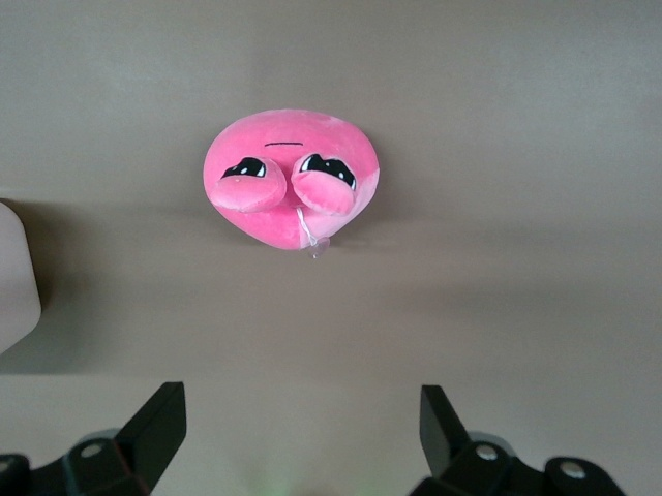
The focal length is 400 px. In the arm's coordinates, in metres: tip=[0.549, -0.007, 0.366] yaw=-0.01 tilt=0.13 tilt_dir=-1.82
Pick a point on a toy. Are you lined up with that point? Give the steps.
Toy: pixel (291, 175)
Spot straight below the gripper: (331, 227)
Gap right in the picture ≈ -0.030 m
Gap up in the picture ≈ 0.077 m
Picture right, in the arm's axes = (cos(yaw), sin(yaw)) = (cos(-0.01), sin(-0.01)) = (1.000, -0.010)
Picture up, in the arm's axes = (-sin(yaw), cos(yaw)) = (0.010, 1.000)
Move = gap right * picture right + gap up * picture up = -0.030 * (1.000, -0.010) + 0.077 * (0.010, 1.000) = (-0.029, 0.077) m
New position = tip + move = (0.549, -0.007) + (-0.029, 0.077) = (0.520, 0.070) m
Distance to move = sqrt((-0.029)^2 + 0.077^2) = 0.082 m
Lined up (within 0.02 m)? 0.082 >= 0.02, so no
